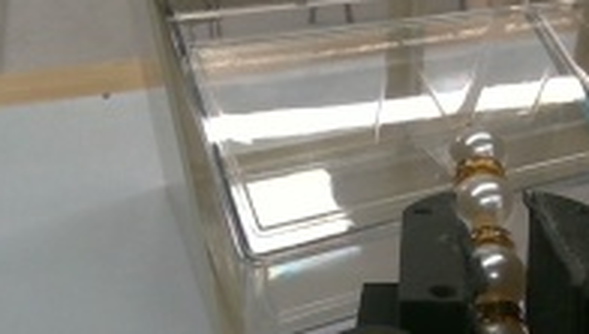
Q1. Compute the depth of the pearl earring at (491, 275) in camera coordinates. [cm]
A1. 9.6 centimetres

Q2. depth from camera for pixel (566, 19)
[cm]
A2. 26.2 centimetres

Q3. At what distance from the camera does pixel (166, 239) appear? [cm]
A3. 31.5 centimetres

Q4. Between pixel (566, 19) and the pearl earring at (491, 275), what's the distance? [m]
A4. 0.201 metres

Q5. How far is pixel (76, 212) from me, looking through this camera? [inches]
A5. 13.3 inches

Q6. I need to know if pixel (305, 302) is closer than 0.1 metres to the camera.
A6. nope

